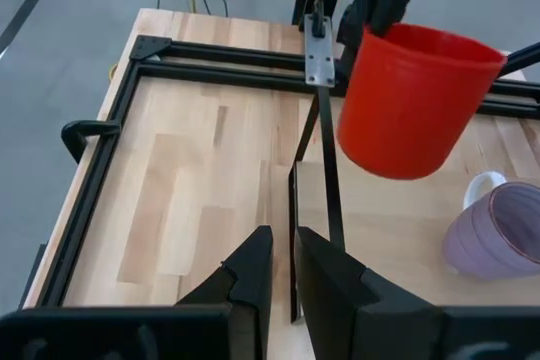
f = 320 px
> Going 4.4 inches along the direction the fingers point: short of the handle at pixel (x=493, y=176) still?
yes
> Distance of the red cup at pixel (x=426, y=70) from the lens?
7.1 inches
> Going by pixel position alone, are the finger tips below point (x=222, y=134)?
yes
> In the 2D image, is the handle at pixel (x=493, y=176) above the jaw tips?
yes
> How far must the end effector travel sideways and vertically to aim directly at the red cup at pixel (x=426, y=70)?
3.4 inches right, then 2.1 inches up
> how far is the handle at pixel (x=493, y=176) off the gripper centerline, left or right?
10.4 inches right
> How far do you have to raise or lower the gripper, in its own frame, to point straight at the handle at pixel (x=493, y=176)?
2.5 inches down
